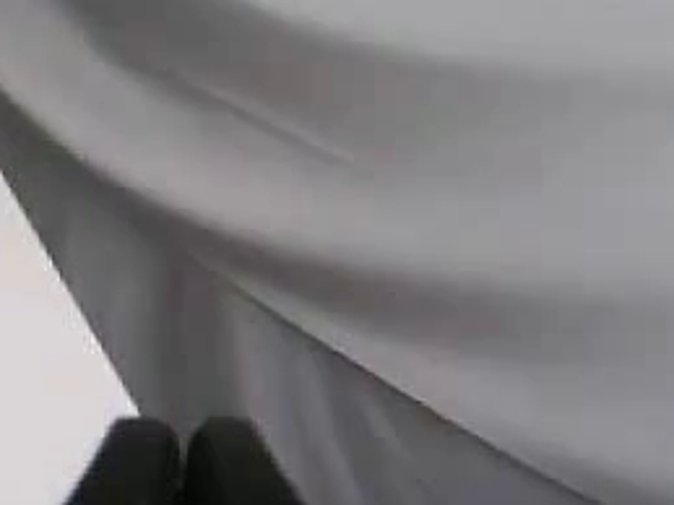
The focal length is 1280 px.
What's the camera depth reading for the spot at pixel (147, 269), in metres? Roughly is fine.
approx. 1.6 m

